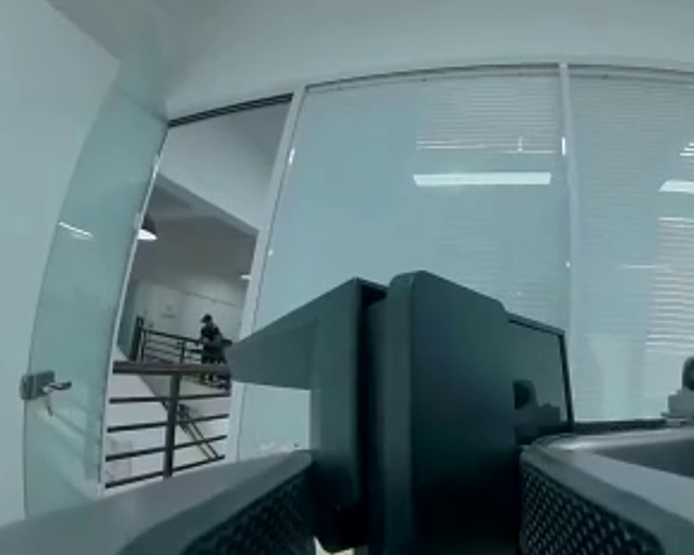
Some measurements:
How far is the point at <180, 175> from me, looking through this camera?
Answer:
Looks like 7.4 ft.
Could you work out the distance between the point at <513, 34> and the point at <139, 142>?
Answer:
Around 6.4 ft, point to point.
Could you work out the distance between the point at <247, 20> and the point at <180, 175>?
Answer:
About 3.4 ft.
